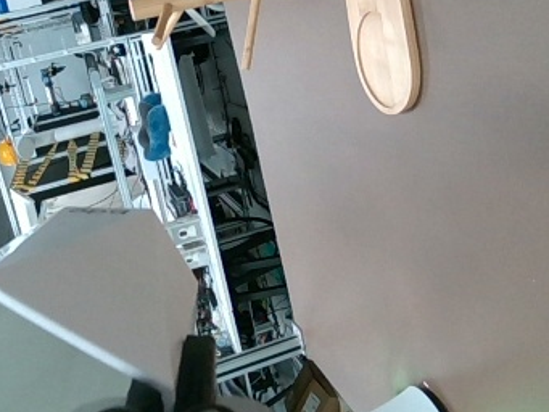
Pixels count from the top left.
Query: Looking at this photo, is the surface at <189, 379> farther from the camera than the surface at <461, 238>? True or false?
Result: False.
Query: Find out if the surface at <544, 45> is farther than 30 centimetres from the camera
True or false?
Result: True.
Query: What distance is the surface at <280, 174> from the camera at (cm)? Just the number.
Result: 141.5
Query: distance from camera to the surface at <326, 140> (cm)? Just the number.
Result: 108.6
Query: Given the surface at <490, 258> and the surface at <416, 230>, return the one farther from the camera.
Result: surface at <416, 230>
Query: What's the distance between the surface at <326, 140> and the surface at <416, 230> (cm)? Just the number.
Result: 28.7
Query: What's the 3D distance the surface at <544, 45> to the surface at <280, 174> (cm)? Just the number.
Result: 91.4
